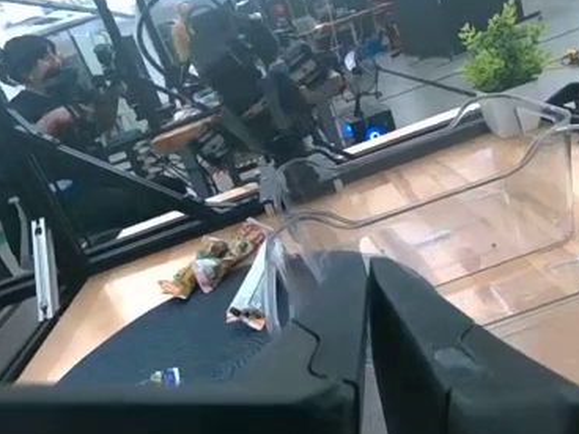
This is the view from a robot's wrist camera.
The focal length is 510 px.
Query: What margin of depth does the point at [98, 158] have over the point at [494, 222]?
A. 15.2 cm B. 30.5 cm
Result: B
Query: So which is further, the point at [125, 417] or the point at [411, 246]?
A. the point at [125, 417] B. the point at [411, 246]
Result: B
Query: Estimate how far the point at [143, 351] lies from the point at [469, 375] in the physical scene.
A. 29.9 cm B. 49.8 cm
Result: B
